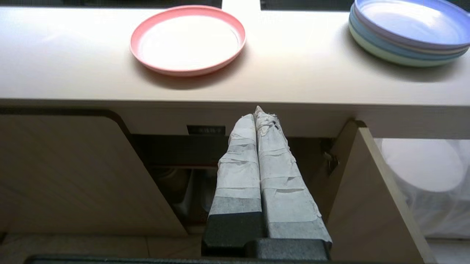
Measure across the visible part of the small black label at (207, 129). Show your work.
Physical span ~ 6.6 cm
Opposite edges: (187, 129), (225, 130)
Span in pixels = sqrt((225 - 187)**2 + (130 - 129)**2) = 38 px
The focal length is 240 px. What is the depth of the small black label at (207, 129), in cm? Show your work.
Depth = focal length * physical span / span in pixels = 240 * 6.6 / 38 = 41.7 cm
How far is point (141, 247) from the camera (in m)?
1.08
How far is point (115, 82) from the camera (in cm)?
36.1
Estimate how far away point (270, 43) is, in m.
0.43
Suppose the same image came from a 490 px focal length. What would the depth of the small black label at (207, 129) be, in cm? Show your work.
Depth = focal length * physical span / span in pixels = 490 * 6.6 / 38 = 85.1 cm
